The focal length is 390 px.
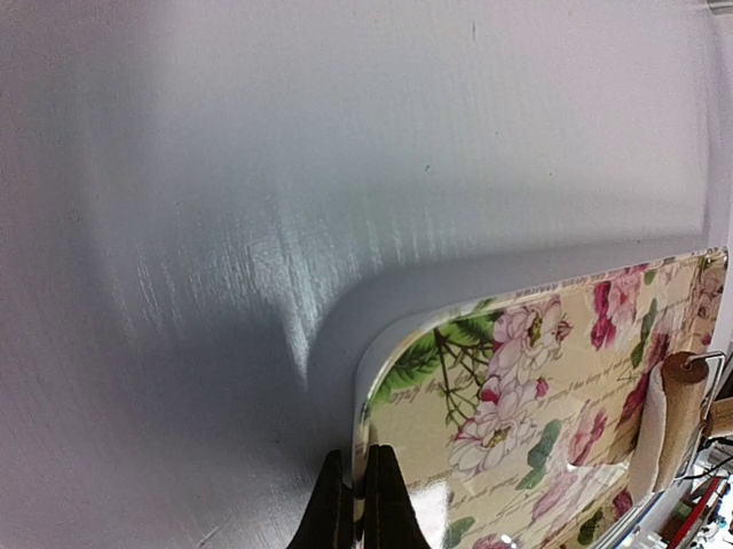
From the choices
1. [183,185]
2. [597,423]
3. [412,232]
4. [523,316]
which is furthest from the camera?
[597,423]

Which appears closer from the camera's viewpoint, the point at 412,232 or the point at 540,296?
the point at 412,232

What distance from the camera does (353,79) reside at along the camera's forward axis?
0.077 meters

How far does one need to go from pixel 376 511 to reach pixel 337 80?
3.46 inches

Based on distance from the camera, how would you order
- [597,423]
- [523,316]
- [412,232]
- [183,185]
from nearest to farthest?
[183,185], [412,232], [523,316], [597,423]

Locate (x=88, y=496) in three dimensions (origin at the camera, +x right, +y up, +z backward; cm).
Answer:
(-6.6, -5.7, -6.9)

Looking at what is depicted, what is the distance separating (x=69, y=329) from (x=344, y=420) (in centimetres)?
6.8

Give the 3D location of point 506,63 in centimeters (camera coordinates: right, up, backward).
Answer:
(4.2, 5.7, -9.3)

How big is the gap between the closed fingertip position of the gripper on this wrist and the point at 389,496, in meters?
0.025

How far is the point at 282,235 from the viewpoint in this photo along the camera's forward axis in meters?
0.078

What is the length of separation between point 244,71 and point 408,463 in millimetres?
111

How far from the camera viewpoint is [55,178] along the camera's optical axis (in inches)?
2.24

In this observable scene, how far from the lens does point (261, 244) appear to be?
3.02 inches

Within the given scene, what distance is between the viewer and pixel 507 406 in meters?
0.120

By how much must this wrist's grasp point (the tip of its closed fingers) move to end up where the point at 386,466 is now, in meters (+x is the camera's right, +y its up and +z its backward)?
(0.007, 0.006, 0.012)

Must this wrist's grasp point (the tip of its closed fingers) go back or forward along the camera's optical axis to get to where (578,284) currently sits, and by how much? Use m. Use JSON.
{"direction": "forward", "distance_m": 0.028}

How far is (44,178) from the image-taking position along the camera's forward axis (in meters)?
0.056

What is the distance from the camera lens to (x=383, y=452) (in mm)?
89

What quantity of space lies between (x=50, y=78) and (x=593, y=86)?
15.7cm

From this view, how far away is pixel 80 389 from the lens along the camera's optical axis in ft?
0.215

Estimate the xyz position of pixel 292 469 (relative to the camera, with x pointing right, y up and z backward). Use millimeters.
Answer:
(-17, -52, -91)

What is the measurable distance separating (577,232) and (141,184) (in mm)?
129

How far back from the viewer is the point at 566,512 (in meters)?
0.170

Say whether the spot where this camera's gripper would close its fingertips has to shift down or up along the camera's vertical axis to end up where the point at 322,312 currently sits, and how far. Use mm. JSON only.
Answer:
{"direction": "up", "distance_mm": 42}

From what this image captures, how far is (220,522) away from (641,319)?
0.196m

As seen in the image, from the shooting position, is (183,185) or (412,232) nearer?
(183,185)

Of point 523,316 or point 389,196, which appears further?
point 523,316
